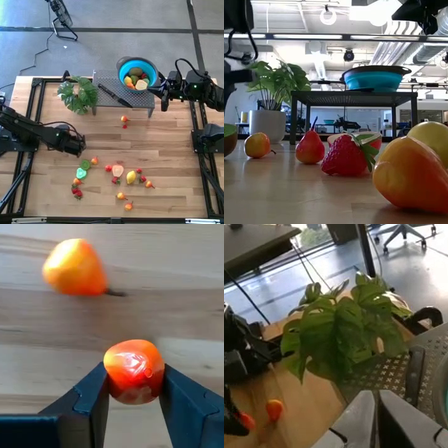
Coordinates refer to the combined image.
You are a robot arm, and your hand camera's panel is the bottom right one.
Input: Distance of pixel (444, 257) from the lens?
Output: ~278.0 centimetres
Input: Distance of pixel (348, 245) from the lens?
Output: ~361.1 centimetres
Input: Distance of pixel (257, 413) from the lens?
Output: ~59.8 centimetres
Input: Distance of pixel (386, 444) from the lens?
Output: ~8.7 centimetres
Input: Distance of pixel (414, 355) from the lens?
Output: ~39.0 centimetres
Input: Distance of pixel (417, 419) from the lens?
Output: ~7.8 centimetres
